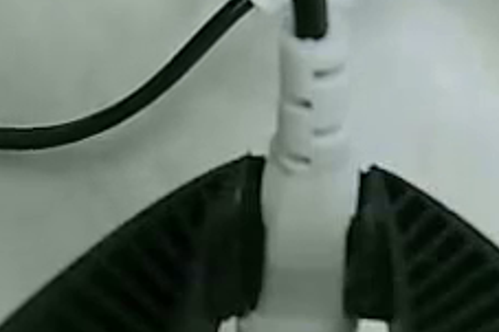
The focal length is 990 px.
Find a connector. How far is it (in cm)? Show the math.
Position in the image: (300, 324)
Endpoints: (262, 193), (357, 195)
Apparent size = √((357 - 262)² + (195 - 193)²) = 95 px
Physical size ≈ 1.2 cm
Distance = focal length · physical size / apparent size = 990 · 1.2 / 95 = 12.5 cm
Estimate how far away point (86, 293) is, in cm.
10.5
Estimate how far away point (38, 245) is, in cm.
17.8
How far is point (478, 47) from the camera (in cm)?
17.4
